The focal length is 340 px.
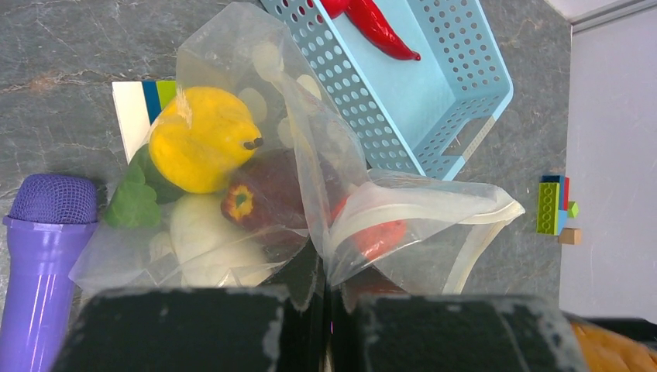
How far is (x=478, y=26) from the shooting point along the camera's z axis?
0.40 metres

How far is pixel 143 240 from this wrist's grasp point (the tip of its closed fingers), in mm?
167

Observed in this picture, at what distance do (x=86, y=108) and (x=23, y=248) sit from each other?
0.363ft

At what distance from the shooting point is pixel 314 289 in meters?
0.08

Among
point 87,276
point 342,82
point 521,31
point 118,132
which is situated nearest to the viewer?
point 87,276

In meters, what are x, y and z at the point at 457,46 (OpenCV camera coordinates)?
(0.161, -0.184, 0.435)

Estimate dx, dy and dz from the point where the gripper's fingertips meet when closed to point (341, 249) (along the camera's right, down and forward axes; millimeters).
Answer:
(4, 1, -44)

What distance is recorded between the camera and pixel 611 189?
0.65m

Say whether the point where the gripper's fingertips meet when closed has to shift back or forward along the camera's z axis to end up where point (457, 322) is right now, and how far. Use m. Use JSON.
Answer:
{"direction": "back", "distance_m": 0.117}

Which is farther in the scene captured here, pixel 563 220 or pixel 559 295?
pixel 559 295

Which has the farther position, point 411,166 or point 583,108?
point 583,108

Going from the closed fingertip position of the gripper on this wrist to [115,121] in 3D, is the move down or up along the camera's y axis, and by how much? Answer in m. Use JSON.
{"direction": "up", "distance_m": 0.071}

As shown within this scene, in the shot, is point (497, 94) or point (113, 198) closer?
point (113, 198)

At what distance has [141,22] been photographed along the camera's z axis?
27.6 cm

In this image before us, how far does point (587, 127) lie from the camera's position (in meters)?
0.70

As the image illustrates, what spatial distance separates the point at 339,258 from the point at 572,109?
2.727 ft

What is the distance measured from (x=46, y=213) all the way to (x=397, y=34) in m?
0.40

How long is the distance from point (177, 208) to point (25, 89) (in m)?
0.14

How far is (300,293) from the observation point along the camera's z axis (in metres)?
0.07

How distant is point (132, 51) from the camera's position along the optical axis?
27.2 centimetres

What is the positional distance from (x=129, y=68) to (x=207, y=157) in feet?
0.45

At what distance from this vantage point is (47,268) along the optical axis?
213 mm

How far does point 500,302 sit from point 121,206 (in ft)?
0.92

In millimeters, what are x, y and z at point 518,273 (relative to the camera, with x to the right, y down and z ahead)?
(329, 155, 592)

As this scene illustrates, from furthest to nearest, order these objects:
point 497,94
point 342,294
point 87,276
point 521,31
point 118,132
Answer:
point 521,31
point 497,94
point 118,132
point 87,276
point 342,294

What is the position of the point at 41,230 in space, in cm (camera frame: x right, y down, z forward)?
(-18.3, 2.7, 20.7)

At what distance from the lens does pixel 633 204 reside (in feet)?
2.04
